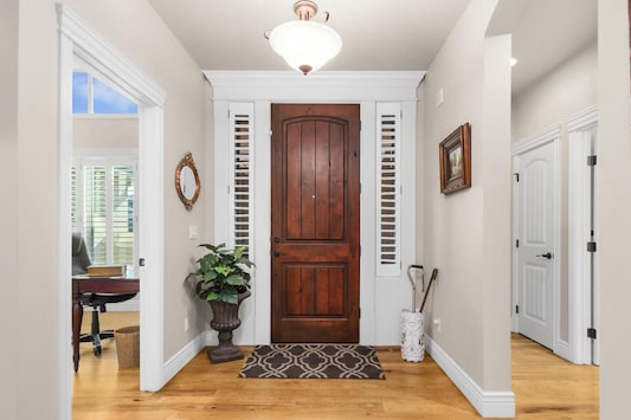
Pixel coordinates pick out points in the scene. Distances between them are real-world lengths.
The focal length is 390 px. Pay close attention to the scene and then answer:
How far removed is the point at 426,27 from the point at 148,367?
3.33 metres

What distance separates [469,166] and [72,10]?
249cm

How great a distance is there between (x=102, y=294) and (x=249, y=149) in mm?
1909

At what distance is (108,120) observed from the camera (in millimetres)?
5434

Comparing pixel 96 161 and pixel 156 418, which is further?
pixel 96 161

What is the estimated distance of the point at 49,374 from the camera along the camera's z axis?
66.3 inches

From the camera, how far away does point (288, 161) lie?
4.01m

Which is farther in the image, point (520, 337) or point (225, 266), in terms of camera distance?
point (520, 337)

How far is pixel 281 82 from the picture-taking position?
398 cm

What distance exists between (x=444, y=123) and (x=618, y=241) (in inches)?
88.5

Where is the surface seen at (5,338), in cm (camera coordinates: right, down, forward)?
(-124, 52, 150)

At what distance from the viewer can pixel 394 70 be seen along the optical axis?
3950 mm

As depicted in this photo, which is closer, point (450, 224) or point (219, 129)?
point (450, 224)

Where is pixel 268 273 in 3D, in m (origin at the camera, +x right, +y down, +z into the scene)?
(-0.49, 0.66, 3.93)

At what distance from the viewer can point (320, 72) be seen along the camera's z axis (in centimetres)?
394

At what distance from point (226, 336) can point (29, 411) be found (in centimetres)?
199

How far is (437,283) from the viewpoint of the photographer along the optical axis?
11.5 ft

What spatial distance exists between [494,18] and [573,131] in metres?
1.70

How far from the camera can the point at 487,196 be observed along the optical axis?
252 centimetres

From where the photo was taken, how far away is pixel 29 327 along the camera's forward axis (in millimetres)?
1565

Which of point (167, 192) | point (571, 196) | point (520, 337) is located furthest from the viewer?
point (520, 337)

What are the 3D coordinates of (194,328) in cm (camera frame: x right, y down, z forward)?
(-113, 111, 357)

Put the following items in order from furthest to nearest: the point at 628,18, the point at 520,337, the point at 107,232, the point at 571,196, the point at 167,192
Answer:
1. the point at 107,232
2. the point at 520,337
3. the point at 571,196
4. the point at 167,192
5. the point at 628,18
